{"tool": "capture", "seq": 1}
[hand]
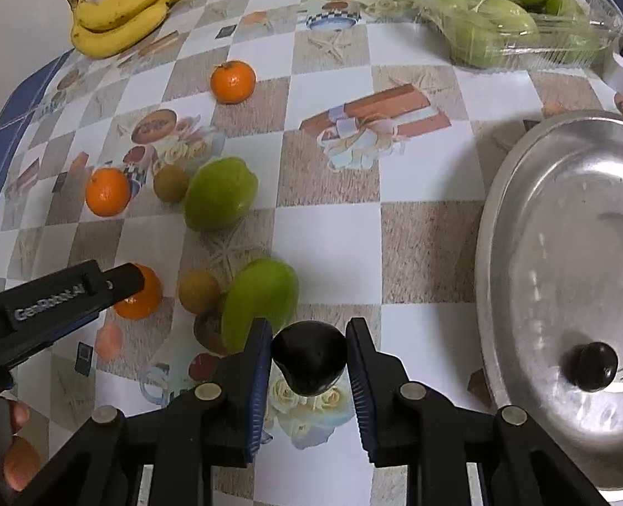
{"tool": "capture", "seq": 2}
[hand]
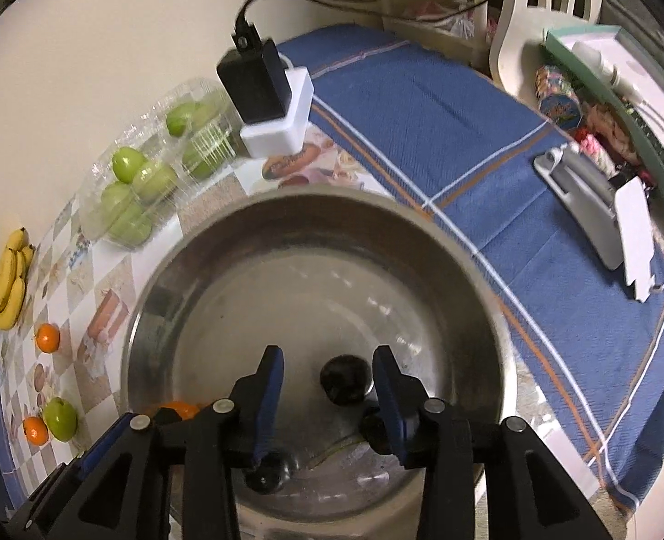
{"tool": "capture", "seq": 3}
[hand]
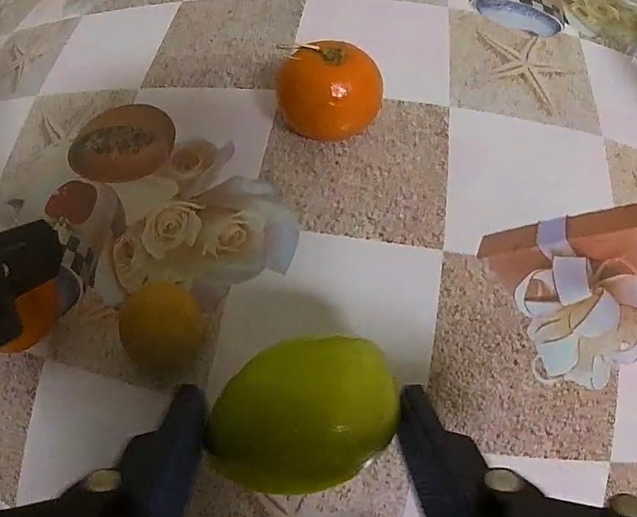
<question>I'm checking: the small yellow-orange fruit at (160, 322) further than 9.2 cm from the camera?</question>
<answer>yes</answer>
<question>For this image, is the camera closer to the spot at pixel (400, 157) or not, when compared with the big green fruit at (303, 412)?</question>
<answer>no</answer>
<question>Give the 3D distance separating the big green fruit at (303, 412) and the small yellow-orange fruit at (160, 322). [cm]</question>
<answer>5.2</answer>
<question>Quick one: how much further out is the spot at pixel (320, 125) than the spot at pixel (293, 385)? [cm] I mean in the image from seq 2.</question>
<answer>8.0</answer>
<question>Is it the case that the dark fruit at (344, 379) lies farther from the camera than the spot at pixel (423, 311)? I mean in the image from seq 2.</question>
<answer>no</answer>
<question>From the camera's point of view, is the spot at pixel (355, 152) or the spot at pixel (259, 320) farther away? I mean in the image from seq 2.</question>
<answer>spot at pixel (355, 152)</answer>
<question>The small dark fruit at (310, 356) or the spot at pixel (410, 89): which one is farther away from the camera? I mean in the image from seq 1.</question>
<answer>spot at pixel (410, 89)</answer>
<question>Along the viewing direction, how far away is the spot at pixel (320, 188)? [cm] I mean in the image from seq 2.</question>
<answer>16.5</answer>
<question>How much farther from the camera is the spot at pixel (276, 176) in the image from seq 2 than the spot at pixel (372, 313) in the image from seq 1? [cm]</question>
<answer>3.8</answer>
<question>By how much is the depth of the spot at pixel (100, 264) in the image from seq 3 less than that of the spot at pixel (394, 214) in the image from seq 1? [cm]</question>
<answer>4.5</answer>
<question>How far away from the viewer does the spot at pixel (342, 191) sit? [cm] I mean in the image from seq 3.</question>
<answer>15.1</answer>
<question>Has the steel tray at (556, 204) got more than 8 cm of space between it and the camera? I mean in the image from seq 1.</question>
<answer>yes</answer>
